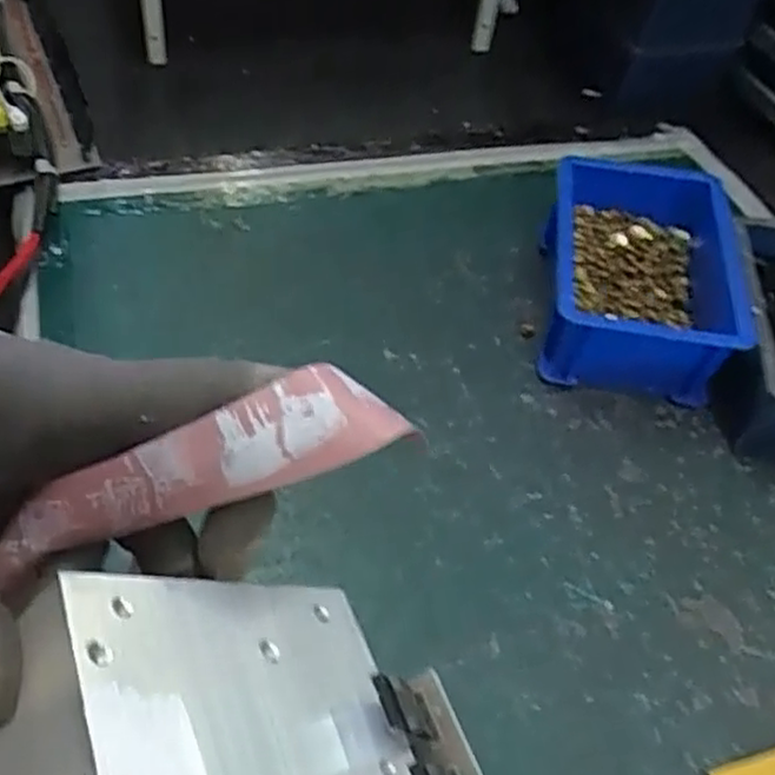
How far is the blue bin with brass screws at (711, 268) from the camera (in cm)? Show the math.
Endpoints: (646, 165), (648, 395)
Actual span ≈ 13.6 cm
Apparent span = √((648 - 646)² + (395 - 165)²) = 230 px
Focal length ≈ 810 px
Depth = focal length × actual span / apparent span = 810 × 13.6 / 230 = 47.9 cm
